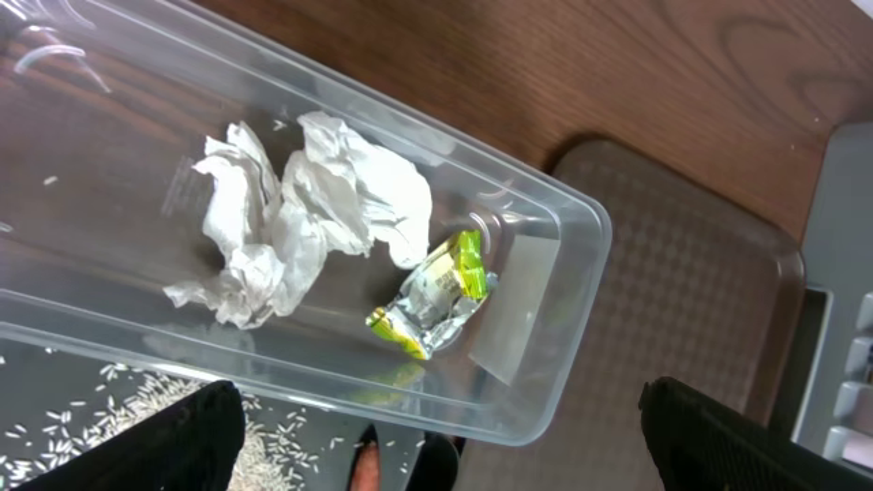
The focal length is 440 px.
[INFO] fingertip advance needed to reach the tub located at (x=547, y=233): 17.3 cm
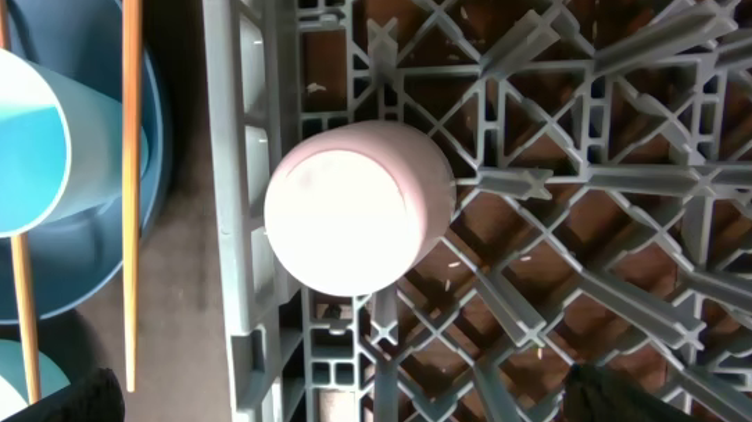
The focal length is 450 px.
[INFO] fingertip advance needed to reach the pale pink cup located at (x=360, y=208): 6.5 cm
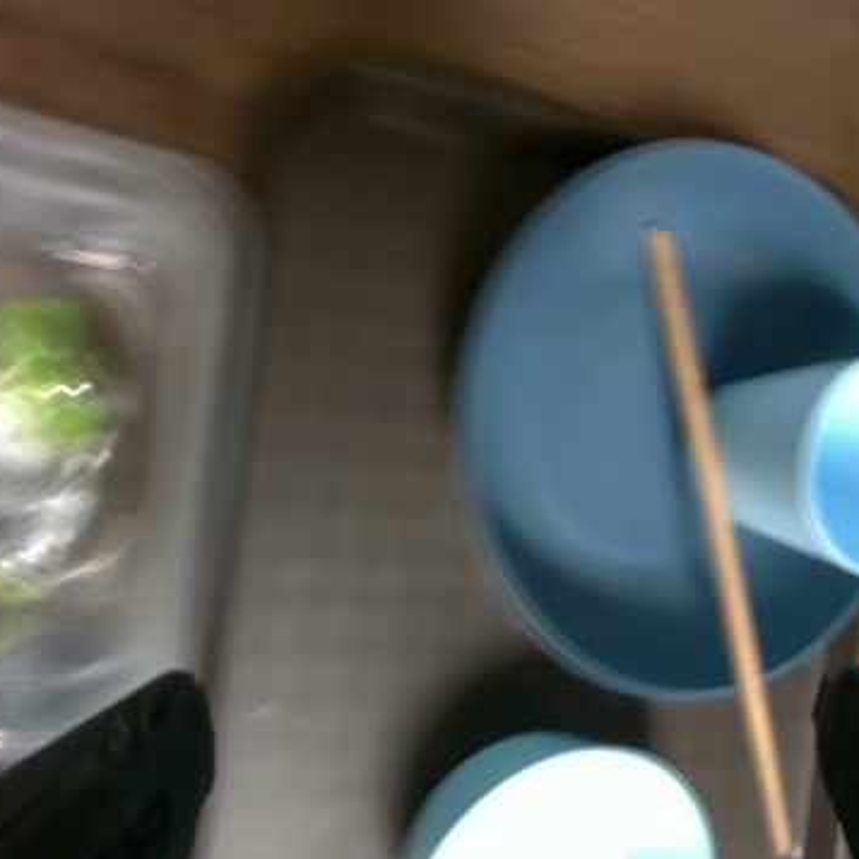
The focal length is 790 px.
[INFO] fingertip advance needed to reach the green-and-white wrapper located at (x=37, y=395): 12.1 cm
